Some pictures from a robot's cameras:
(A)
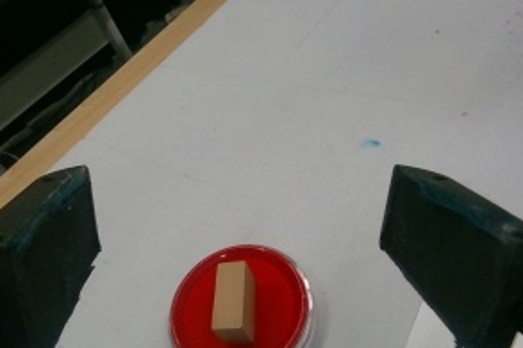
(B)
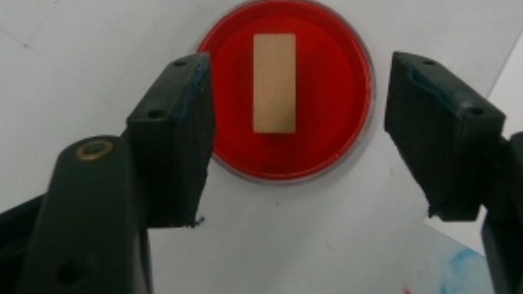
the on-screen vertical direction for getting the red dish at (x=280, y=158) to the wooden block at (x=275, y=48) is up
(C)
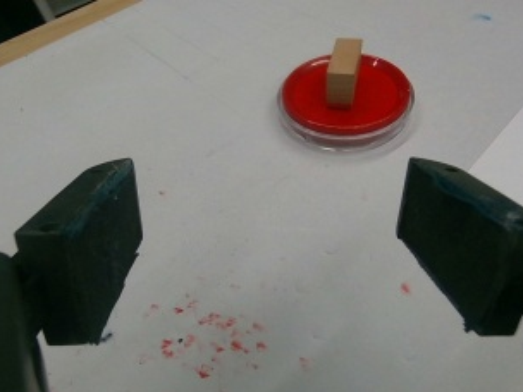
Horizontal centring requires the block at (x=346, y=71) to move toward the left.
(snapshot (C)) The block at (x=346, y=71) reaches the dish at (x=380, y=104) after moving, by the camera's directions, 0.024 m right, 0.013 m down and 0.017 m forward.
